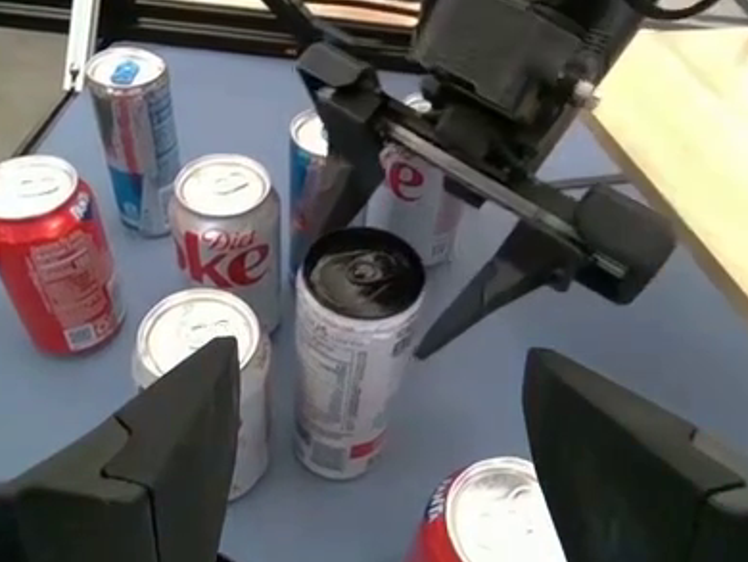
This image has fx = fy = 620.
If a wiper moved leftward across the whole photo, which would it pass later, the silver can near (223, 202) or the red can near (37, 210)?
the red can
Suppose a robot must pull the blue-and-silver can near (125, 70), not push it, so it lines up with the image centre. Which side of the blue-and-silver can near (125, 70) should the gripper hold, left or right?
right
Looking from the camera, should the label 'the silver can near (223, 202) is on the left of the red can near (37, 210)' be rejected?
yes
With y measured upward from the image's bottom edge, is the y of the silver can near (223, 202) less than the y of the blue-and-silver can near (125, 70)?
yes
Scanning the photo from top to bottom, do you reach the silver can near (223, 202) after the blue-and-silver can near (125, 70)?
yes
